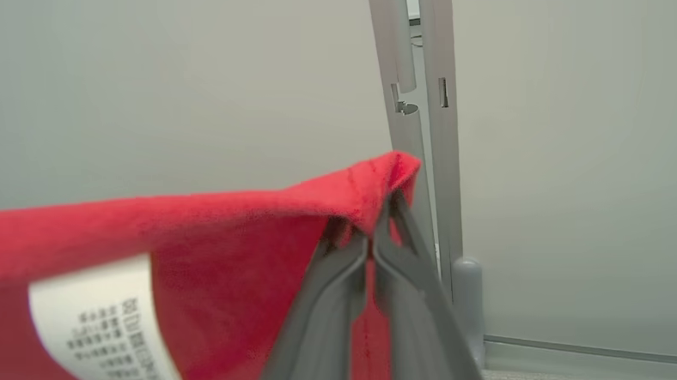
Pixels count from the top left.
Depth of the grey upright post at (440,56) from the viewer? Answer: 0.433 m
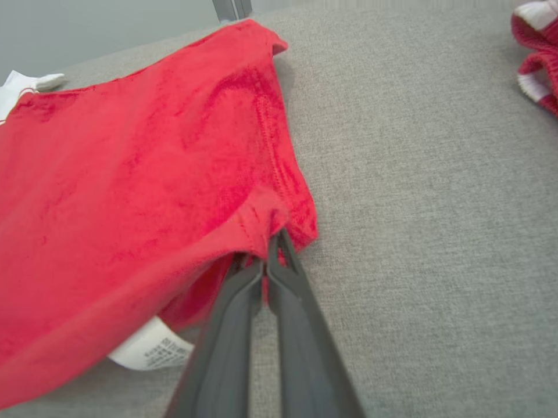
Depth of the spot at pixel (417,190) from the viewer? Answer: 0.175 m
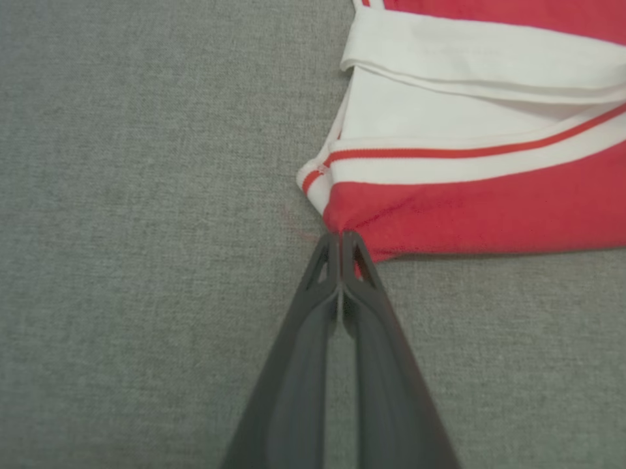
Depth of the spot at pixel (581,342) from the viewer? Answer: 0.111 m
